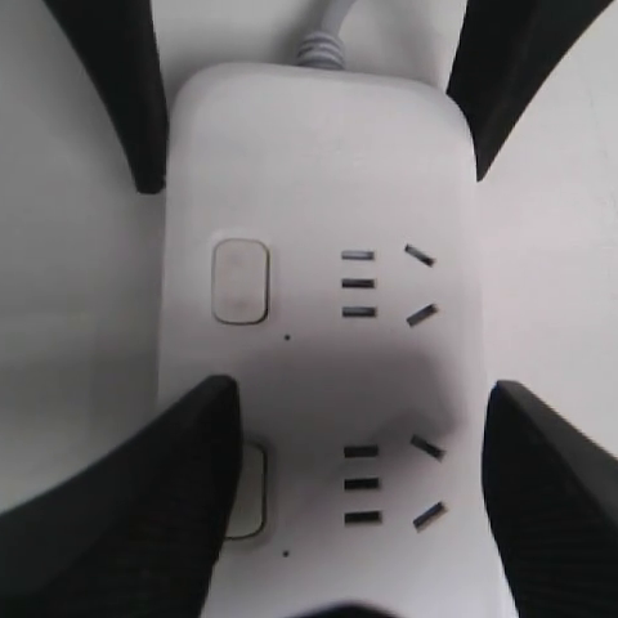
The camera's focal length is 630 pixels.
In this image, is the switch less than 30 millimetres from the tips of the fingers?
No.
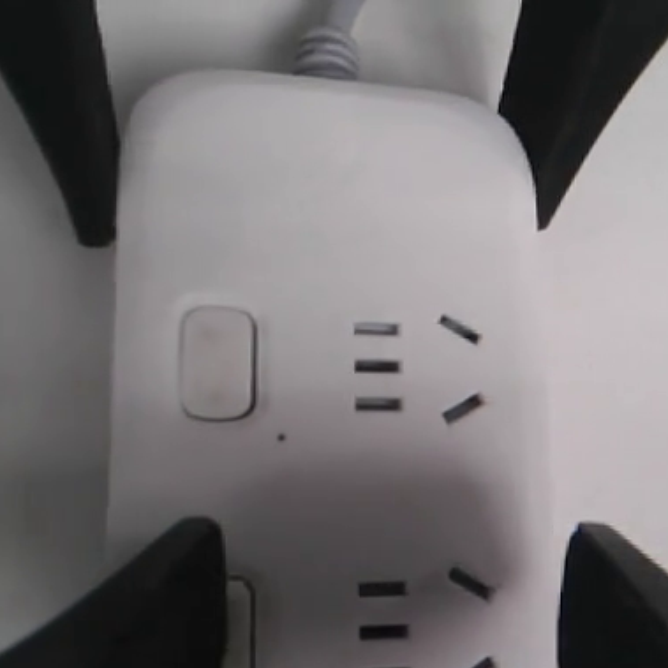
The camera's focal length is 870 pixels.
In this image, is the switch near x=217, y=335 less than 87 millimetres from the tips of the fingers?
Yes.
